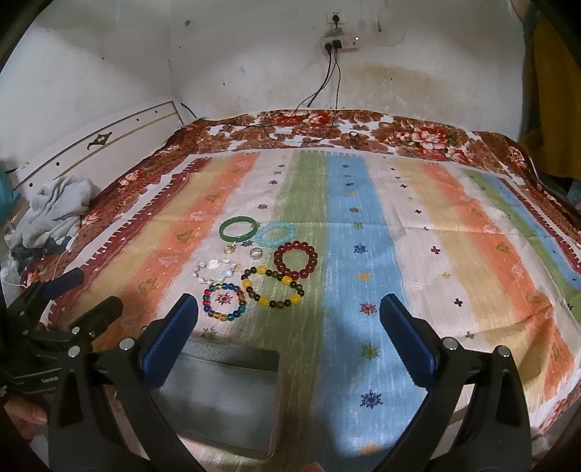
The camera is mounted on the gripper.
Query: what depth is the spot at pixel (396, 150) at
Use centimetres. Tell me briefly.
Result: Somewhere near 75.0 cm.
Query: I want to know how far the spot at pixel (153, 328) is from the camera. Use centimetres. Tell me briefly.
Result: Depth: 7.4 cm.
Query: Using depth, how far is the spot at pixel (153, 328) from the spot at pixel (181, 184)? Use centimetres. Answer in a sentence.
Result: It comes to 61.7 cm.
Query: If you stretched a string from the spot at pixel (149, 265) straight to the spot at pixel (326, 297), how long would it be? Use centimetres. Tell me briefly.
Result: Around 30.4 cm.
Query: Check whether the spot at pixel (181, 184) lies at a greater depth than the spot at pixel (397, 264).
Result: yes
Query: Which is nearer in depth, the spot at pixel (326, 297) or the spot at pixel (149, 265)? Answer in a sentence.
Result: That's the spot at pixel (326, 297).
